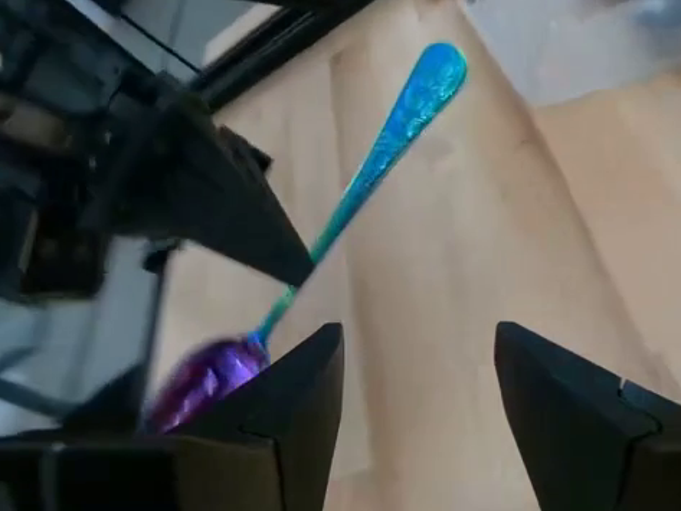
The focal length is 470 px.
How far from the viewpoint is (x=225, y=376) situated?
0.647 feet

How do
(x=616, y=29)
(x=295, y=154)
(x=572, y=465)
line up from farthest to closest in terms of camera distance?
1. (x=295, y=154)
2. (x=616, y=29)
3. (x=572, y=465)

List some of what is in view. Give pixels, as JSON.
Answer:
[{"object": "iridescent spoon", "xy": [359, 200]}]

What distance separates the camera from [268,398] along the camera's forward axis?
6.8 centimetres

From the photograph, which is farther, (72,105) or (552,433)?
(72,105)

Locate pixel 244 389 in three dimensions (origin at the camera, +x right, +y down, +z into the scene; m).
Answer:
(-0.015, 0.021, 0.073)

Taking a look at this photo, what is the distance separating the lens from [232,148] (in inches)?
7.89

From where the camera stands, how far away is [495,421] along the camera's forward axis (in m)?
0.208

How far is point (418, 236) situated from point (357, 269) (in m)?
0.046

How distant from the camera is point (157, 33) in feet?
1.950

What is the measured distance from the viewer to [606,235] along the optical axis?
0.215m

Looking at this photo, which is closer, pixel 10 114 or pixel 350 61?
pixel 10 114

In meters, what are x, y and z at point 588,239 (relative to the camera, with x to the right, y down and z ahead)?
(0.122, -0.008, 0.219)

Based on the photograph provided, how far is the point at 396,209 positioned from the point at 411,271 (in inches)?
1.96

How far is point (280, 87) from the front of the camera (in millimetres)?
483

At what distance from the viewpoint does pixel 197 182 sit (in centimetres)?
18.5

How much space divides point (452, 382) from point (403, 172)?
0.151m

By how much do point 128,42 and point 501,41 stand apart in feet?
1.309
